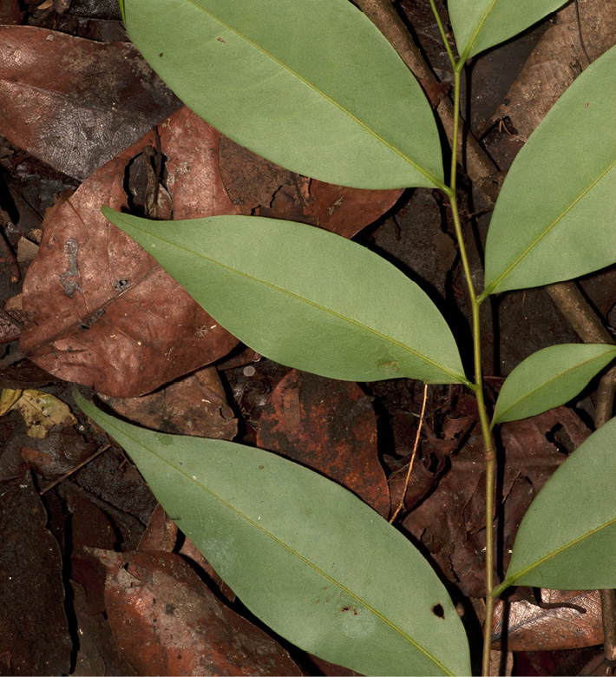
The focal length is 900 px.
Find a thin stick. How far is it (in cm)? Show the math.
Pixel: (412, 456)
Endpoints: (393, 522), (426, 384)
Size in pixels = √((426 - 393)² + (522 - 384)²) = 142 px
Physical size ≈ 4.0 cm
Depth = focal length × physical size / size in pixels = 900 × 4.0 / 142 = 25.4 cm
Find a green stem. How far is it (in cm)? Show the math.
Pixel: (477, 391)
Endpoints: (455, 66), (486, 673)
Size in pixels = √((486 - 455)² + (673 - 66)²) = 608 px
Physical size ≈ 15.9 cm
Depth = focal length × physical size / size in pixels = 900 × 15.9 / 608 = 23.5 cm
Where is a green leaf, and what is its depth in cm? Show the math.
Pixel: (303, 554)
Endpoints: (77, 394), (469, 672)
Size in pixels = √((469 - 77)² + (672 - 394)²) = 481 px
Physical size ≈ 12.1 cm
Depth = focal length × physical size / size in pixels = 900 × 12.1 / 481 = 22.6 cm
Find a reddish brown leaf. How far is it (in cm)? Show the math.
Pixel: (120, 280)
Endpoints: (86, 384), (185, 108)
Size in pixels = √((185 - 86)² + (384 - 108)²) = 293 px
Physical size ≈ 8.1 cm
Depth = focal length × physical size / size in pixels = 900 × 8.1 / 293 = 24.9 cm
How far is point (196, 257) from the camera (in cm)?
21.8
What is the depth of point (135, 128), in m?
0.254
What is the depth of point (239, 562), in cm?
22.7
